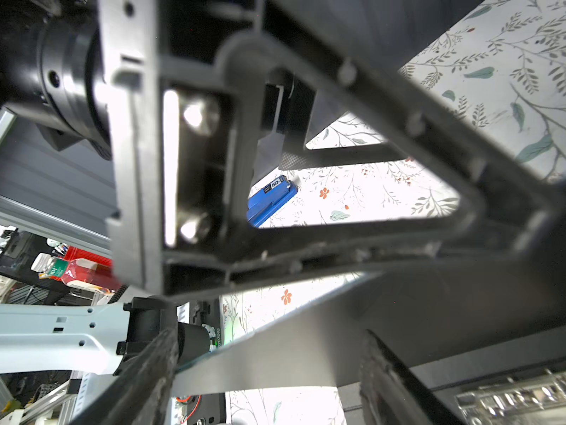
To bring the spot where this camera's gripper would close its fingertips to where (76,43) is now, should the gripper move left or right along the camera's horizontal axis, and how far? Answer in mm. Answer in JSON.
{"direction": "left", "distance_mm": 69}

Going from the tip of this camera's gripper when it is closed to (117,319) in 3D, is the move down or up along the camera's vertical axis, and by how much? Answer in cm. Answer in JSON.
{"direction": "down", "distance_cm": 7.4}

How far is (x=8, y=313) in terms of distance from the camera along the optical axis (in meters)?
0.226

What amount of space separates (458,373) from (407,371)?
20.9 centimetres

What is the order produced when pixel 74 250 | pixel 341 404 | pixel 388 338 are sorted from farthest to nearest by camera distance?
pixel 74 250, pixel 341 404, pixel 388 338

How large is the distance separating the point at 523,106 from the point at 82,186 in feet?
2.354

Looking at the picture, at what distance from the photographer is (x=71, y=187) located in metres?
0.464

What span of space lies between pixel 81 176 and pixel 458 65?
0.678 m

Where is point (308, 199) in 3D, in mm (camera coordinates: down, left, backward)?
(-21, -40, -407)

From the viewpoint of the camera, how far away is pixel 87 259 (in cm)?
61.8

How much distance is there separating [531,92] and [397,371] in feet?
1.203

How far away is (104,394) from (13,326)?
28.2cm

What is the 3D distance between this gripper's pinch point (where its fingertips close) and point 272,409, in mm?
270

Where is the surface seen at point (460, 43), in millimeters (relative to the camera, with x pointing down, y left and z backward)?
(-235, -261, -366)

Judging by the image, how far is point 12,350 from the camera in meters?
0.216

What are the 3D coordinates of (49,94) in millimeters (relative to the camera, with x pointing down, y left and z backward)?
(-45, 95, -89)

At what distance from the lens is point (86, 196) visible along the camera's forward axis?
1.596 ft

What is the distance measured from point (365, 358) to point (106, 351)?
29.9 centimetres

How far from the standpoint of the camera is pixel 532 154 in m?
0.261

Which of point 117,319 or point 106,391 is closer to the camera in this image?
point 106,391

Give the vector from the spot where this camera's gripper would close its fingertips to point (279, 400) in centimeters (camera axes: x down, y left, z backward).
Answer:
(16.7, -0.2, -20.3)

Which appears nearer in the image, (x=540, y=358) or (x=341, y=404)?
(x=540, y=358)

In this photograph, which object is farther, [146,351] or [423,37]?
[423,37]

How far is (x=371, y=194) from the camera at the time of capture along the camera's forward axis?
34.4cm

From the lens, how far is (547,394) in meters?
0.193

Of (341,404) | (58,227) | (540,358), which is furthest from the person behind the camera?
(58,227)

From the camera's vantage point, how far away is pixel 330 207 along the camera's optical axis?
0.375 m
